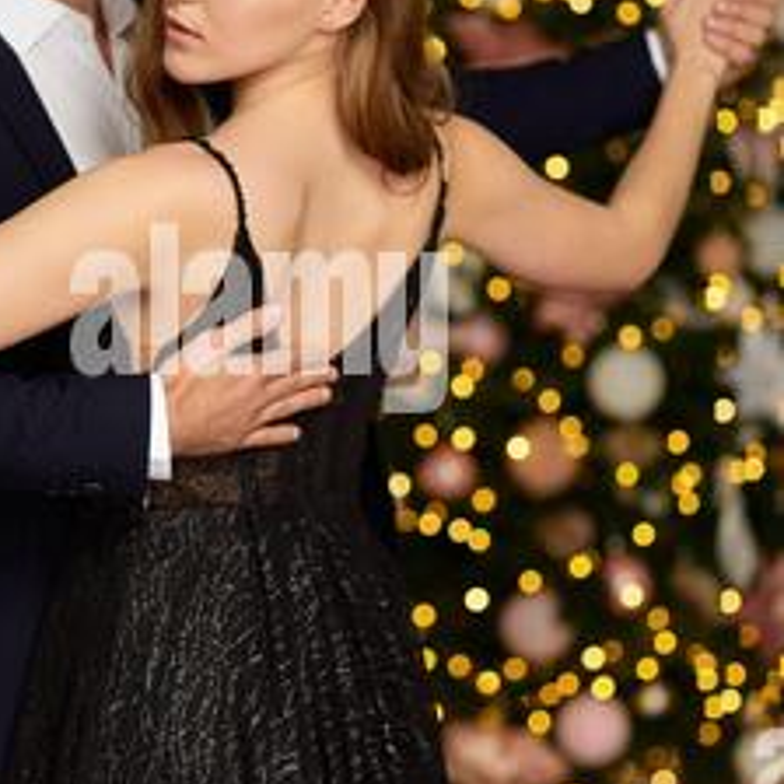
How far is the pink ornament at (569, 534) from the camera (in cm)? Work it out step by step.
Edges: (536, 534), (596, 534)
Actual span ~ 10.3 cm
Apparent span = 596 - 536 = 60 px
Focal length ~ 2930 px
Distance = focal length * actual span / apparent span = 2930 * 10.3 / 60 = 503.0 cm
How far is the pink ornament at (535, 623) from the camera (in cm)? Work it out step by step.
Edges: (540, 591), (540, 665)
Actual span ~ 12.6 cm
Apparent span = 665 - 591 = 74 px
Distance = focal length * actual span / apparent span = 2930 * 12.6 / 74 = 498.9 cm
